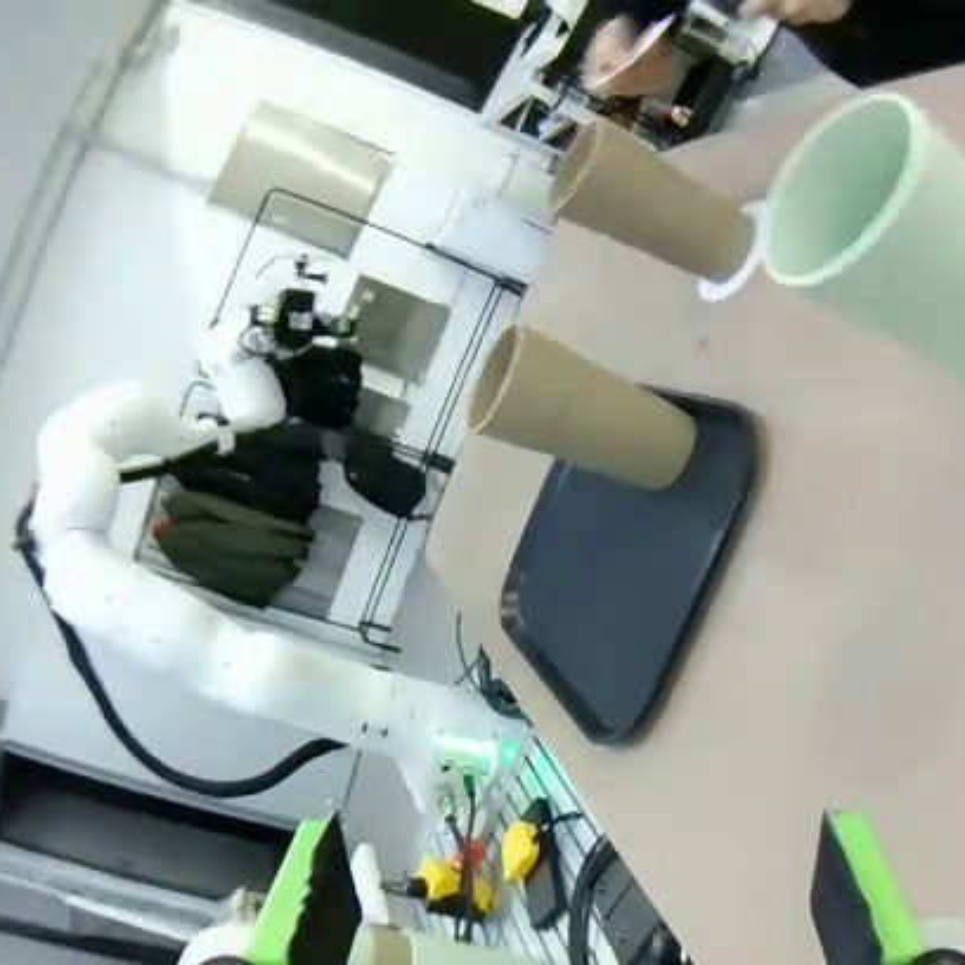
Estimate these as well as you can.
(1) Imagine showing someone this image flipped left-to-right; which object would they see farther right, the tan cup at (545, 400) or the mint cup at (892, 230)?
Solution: the tan cup
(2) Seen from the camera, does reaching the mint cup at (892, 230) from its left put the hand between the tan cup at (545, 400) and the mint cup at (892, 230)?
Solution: yes
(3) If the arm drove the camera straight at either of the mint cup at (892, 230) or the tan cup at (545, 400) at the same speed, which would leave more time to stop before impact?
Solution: the tan cup
